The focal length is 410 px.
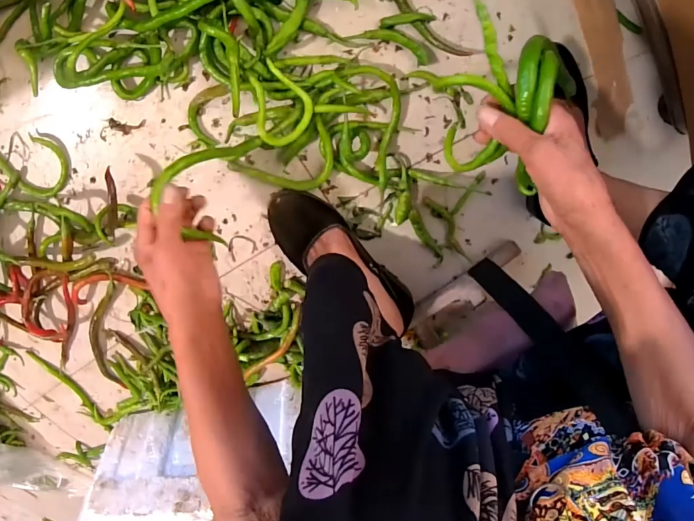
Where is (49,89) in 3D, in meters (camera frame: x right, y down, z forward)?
(-0.357, -0.218, 0.374)

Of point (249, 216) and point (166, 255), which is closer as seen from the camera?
point (166, 255)

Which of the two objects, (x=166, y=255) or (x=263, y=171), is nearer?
(x=166, y=255)

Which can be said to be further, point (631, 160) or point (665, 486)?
point (631, 160)

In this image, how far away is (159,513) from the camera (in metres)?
0.469

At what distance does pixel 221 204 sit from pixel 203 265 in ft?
0.516

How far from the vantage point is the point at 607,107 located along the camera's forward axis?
45.5 cm

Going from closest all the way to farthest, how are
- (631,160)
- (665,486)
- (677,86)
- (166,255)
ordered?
(665,486) → (166,255) → (677,86) → (631,160)

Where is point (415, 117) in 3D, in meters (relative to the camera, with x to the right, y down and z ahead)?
(0.081, -0.168, 0.458)

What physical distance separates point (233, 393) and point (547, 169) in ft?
1.046

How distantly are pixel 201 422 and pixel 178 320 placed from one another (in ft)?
0.315

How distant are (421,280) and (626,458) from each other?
37.5cm

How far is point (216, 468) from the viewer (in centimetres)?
32.7

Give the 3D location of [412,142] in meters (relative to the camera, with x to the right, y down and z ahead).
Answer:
(0.079, -0.141, 0.473)

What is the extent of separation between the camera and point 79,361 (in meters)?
0.597

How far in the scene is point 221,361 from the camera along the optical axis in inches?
13.86

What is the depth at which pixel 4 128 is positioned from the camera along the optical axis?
0.381 metres

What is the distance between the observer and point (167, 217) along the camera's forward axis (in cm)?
32.9

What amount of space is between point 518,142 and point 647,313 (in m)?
0.160

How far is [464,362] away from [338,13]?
417 millimetres

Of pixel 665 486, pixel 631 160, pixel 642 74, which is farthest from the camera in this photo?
pixel 631 160

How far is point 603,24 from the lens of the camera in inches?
15.69

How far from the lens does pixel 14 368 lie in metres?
0.590
